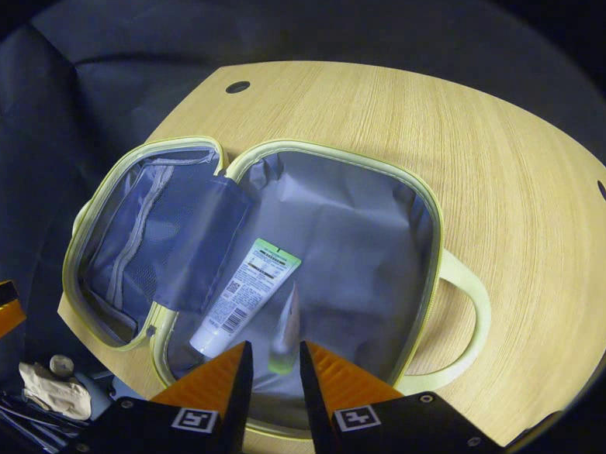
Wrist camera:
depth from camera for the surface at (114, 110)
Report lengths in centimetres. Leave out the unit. 54
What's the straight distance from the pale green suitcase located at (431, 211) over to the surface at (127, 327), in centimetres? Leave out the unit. 37
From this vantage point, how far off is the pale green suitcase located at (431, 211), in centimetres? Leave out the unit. 21
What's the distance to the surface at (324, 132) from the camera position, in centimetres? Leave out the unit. 37
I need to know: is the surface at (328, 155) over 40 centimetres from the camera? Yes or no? No.
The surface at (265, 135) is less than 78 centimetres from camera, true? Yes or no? Yes.
